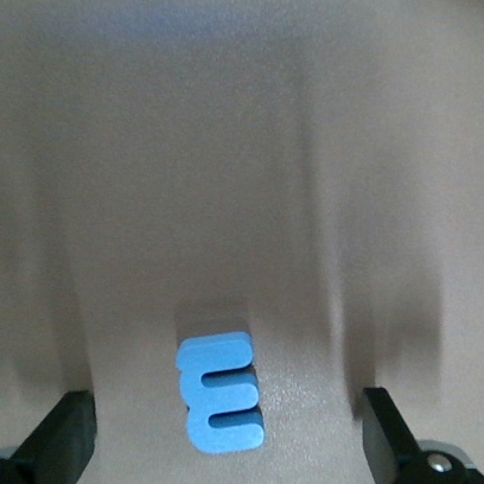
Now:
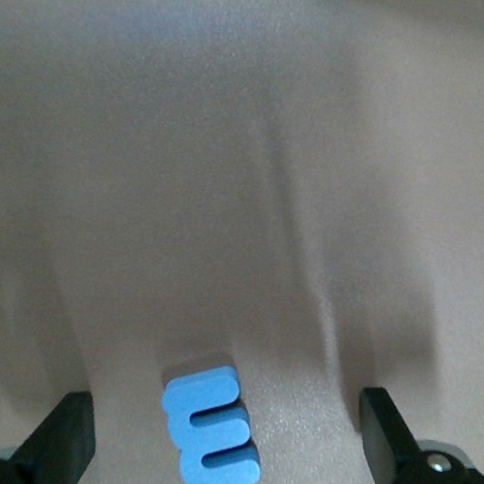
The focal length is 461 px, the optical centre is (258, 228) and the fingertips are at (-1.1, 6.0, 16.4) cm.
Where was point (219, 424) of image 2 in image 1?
[229, 386]
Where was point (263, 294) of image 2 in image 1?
[282, 266]
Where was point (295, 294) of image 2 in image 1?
[310, 271]
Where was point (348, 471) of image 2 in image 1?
[346, 444]
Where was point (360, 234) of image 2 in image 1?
[378, 217]
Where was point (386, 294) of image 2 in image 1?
[398, 279]
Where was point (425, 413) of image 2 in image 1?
[427, 398]
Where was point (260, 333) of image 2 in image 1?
[276, 304]
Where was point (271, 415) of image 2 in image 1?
[279, 383]
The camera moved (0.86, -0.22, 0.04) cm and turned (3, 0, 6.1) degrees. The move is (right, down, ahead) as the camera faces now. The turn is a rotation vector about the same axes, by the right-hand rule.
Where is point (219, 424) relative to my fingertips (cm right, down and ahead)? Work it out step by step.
Same point in image 1: (229, 386)
Lens distortion: small
Without the rotation = (229, 386) rotated by (-3, 0, -6.1) degrees = (247, 416)
Shift in x = 247 - 219 = 28 px
Pixels from centre = 247 - 258 = -11 px
Depth = (focal length * move right - pixels from centre * move ahead) / shift = (461 * 0.86 - (-11) * 0.04) / 28 = (396.46 - (-0.44)) / 28 = 396.9 / 28 = 14.2 cm
Right of the camera = (x - centre x) * depth / focal length = (219 - 258) * 14.2 / 461 = -1.2 cm
Down from the camera = (y - centre y) * depth / focal length = (424 - 228) * 14.2 / 461 = 6.0 cm
From the fingertips = (right, down, depth) - fingertips = (-1.2, 6.0, 14.2) - (-1.1, 6.0, 16.4) = (-0.1, 0.0, -2.2) cm
Between the fingers? yes
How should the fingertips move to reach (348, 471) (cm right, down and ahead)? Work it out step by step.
Same point in image 1: (346, 444)
Lens distortion: small
Without the rotation = (346, 444) rotated by (-3, 0, -6.1) degrees = (373, 463)
Shift in x = 373 - 348 = 25 px
Pixels from centre = 373 - 258 = 115 px
Depth = (focal length * move right - pixels from centre * move ahead) / shift = (461 * 0.86 - 115 * 0.04) / 25 = (396.46 - 4.6) / 25 = 391.86 / 25 = 15.7 cm
Right of the camera = (x - centre x) * depth / focal length = (348 - 258) * 15.7 / 461 = 3.1 cm
Down from the camera = (y - centre y) * depth / focal length = (471 - 228) * 15.7 / 461 = 8.3 cm
From the fingertips = (right, down, depth) - fingertips = (3.1, 8.3, 15.7) - (-1.1, 6.0, 16.4) = (4.2, 2.3, -0.7) cm
Between the fingers? no
